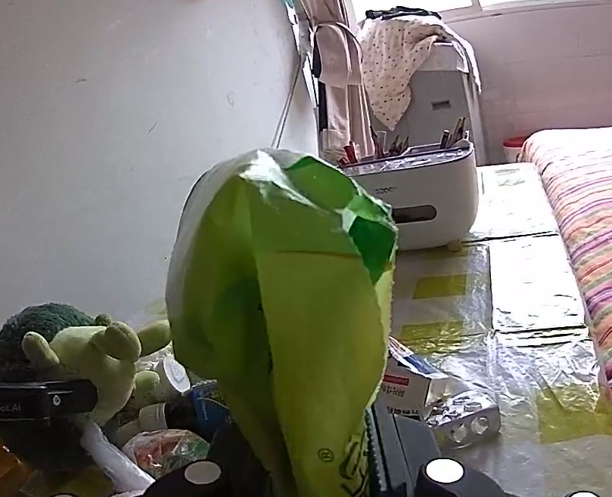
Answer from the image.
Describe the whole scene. A dark gripper holds a crumpled green and yellowish bag in the middle of a bright room. A green plush toy and assorted small items lie on the left, while a shiny covered surface with a white container stretches back on the right. Beyond it are a draped spotted cloth, a curtain, a window and a bed with a colourful striped cover.
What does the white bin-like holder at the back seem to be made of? Probably plastic
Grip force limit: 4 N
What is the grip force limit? The grip force limit is 4 N.
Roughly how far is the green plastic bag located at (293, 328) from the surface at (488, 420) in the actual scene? 9.1 inches
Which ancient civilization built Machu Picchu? Machu Picchu was built by the Inca.
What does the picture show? A crumpled green bag is held up by a gripper in a cluttered room, with a plush toy, small boxes and a striped bed around it.
